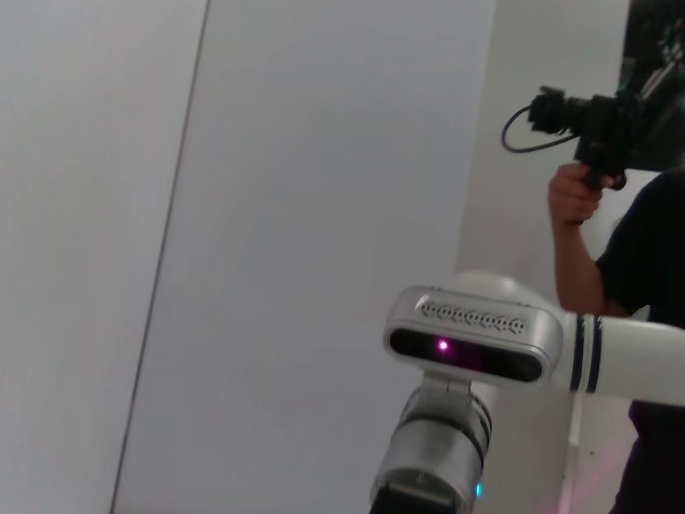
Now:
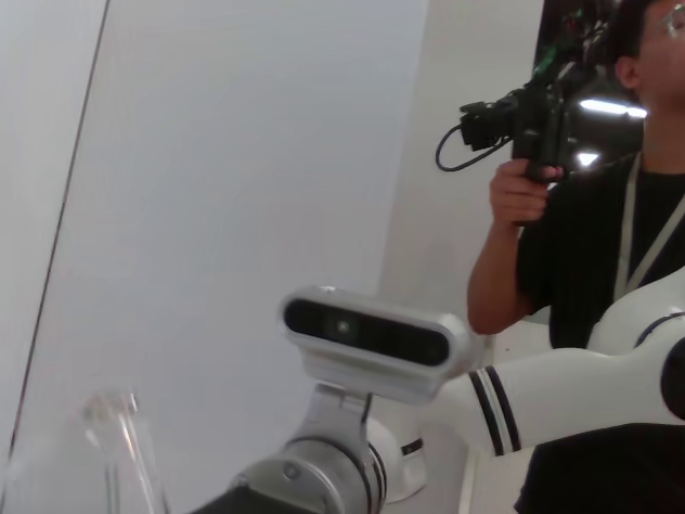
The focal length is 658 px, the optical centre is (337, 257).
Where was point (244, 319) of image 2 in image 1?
[324, 334]
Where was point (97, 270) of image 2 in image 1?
[192, 294]
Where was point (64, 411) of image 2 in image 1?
[168, 422]
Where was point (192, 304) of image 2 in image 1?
[276, 322]
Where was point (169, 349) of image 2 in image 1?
[257, 364]
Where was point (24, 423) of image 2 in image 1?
[134, 433]
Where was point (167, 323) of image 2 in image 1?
[255, 340]
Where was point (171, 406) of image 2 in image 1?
[261, 416]
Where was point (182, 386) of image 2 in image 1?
[270, 398]
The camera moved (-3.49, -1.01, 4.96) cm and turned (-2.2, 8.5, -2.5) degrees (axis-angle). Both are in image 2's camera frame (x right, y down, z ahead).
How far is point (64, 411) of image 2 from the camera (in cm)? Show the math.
Match in image 1: (168, 422)
Lens distortion: small
With the camera's turn undone = (168, 422) rotated by (2.2, -8.5, 2.5) degrees = (54, 393)
Parallax in y = 393 - 411 = -18 px
Pixels from centre = 393 - 257 = 136 px
Depth = (focal length * move down - pixels from centre * move ahead) / parallax = (658 * (-1.01) - 136 * 4.96) / (-18) = (-664.58 - 674.56) / (-18) = -1339.14 / (-18) = 74.4 cm
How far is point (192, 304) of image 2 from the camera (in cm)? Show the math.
Match in image 1: (276, 322)
Lens distortion: small
With the camera's turn undone = (276, 322) rotated by (2.2, -8.5, 2.5) degrees = (173, 293)
Parallax in x = 173 - 192 = -19 px
Pixels from centre = 173 - 337 = -164 px
Depth = (focal length * move right - pixels from centre * move ahead) / parallax = (658 * (-3.49) - (-164) * 4.96) / (-19) = (-2296.42 - (-813.44)) / (-19) = -1482.98 / (-19) = 78.1 cm
